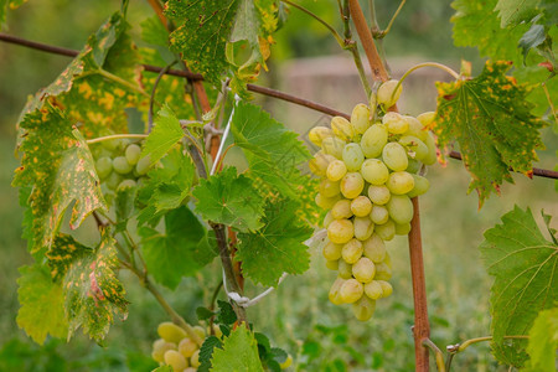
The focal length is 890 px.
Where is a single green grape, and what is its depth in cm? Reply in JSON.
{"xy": [373, 140], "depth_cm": 79.9}
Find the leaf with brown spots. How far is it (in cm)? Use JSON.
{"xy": [56, 174], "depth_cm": 91.1}
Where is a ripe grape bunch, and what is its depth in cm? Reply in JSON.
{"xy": [368, 192], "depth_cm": 80.6}
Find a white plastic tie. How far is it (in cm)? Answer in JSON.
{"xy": [225, 137], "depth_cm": 88.0}
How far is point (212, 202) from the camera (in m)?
0.823
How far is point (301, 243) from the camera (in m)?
0.854
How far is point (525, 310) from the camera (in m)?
0.855
